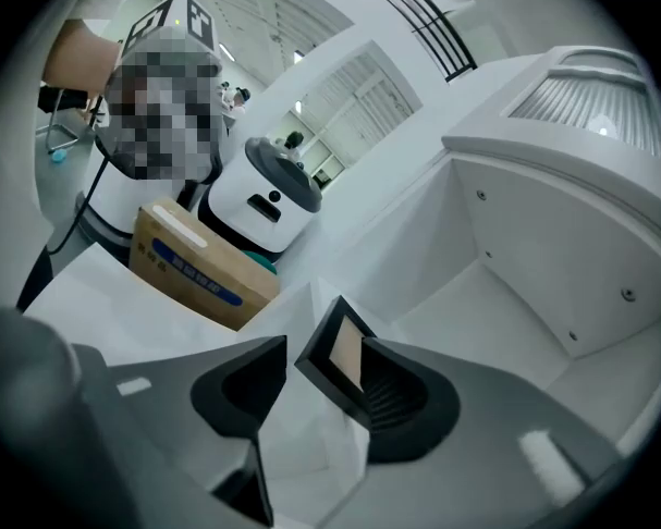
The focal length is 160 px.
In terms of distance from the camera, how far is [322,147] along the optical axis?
4.352m

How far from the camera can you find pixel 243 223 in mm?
768

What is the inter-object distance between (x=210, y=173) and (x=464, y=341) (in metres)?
0.441

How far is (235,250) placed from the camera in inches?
25.88

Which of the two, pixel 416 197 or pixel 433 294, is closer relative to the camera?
pixel 416 197

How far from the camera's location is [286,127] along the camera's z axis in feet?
13.413

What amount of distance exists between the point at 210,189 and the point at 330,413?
0.987 m

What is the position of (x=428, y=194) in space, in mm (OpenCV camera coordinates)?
(130, -92, 191)

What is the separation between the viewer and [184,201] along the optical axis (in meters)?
1.005

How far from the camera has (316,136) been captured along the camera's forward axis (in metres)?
4.215

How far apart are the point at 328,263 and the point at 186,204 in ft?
4.946

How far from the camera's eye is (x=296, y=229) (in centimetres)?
89.5

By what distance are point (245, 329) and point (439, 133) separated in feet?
3.996

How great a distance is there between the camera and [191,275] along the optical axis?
53.1 cm

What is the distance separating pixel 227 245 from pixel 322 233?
0.527 metres

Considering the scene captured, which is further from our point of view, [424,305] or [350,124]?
[350,124]

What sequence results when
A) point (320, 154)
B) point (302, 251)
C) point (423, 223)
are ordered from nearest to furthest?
point (423, 223)
point (302, 251)
point (320, 154)

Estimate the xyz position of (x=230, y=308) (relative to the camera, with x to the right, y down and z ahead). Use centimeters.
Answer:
(-43.2, 19.4, 64.0)

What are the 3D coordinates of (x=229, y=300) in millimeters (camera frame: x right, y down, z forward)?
(-420, 154, 617)

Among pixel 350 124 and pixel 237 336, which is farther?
pixel 350 124

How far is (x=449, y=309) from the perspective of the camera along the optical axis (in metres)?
0.297

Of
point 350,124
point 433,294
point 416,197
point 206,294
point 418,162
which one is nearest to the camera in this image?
point 416,197

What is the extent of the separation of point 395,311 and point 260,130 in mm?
1654
